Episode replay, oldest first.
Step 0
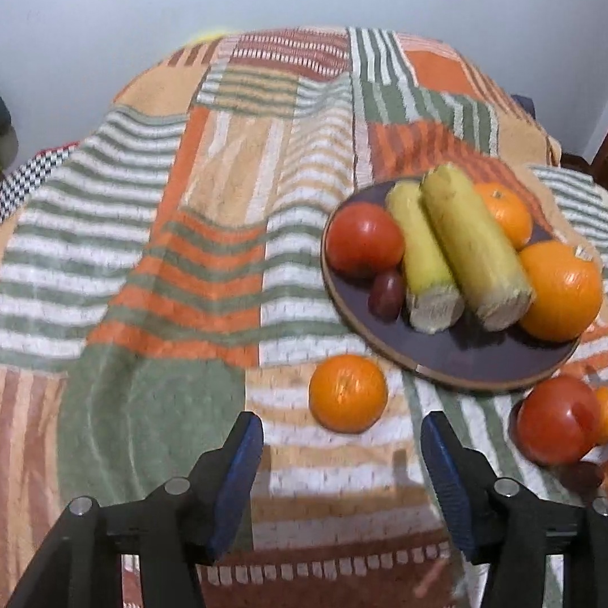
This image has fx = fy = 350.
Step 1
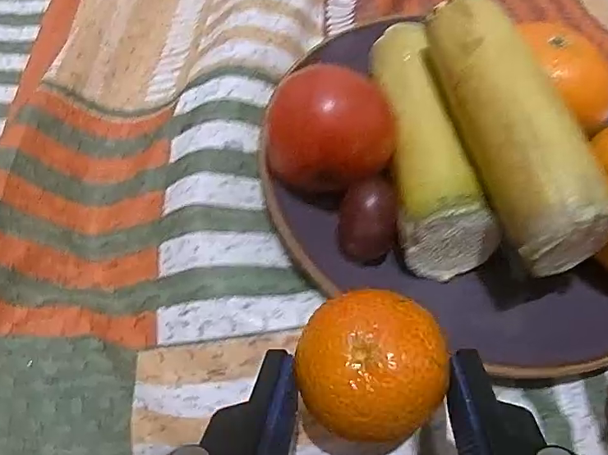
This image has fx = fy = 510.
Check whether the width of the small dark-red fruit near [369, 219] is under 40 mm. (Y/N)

Y

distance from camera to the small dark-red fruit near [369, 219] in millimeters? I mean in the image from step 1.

165 mm

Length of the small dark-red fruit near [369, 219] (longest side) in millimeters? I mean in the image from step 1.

29 mm

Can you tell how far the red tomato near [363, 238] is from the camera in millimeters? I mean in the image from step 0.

187 mm

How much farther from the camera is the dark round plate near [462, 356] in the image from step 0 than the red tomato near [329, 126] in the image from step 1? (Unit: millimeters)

34 mm

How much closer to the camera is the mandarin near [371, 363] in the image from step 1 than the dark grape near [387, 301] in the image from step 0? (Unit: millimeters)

89 mm

